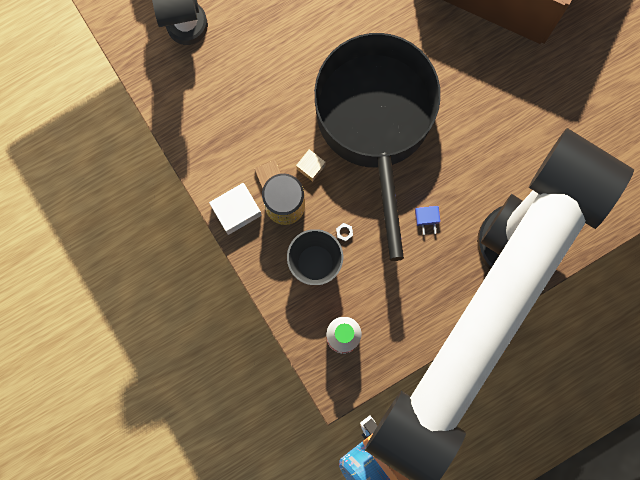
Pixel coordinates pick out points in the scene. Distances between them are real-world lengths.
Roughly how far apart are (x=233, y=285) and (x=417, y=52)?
0.841 meters

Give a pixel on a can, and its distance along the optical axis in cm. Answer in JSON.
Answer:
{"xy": [283, 198], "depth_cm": 196.1}

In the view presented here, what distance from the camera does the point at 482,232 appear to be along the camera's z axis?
204.2cm

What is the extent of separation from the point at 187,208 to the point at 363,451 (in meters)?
0.968

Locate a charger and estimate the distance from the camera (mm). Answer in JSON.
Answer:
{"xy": [427, 217], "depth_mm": 2057}

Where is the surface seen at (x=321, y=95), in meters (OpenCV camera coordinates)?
(0.002, -0.241, 2.101)

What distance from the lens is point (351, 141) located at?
2.092 metres

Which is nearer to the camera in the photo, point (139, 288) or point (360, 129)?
point (360, 129)

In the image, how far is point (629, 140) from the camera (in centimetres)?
209.5

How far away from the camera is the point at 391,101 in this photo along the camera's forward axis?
6.890ft

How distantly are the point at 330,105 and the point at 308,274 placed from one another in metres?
0.285

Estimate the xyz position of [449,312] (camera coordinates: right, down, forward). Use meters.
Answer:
(0.212, 0.119, 2.062)

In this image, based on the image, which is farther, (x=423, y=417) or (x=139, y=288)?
(x=139, y=288)

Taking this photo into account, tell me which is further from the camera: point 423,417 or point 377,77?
point 377,77

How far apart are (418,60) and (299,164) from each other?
25.6 cm

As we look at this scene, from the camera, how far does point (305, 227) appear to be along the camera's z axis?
2.079m

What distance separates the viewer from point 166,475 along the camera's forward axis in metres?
2.623

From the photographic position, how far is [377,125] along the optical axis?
2095 millimetres

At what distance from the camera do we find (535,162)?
2091 mm
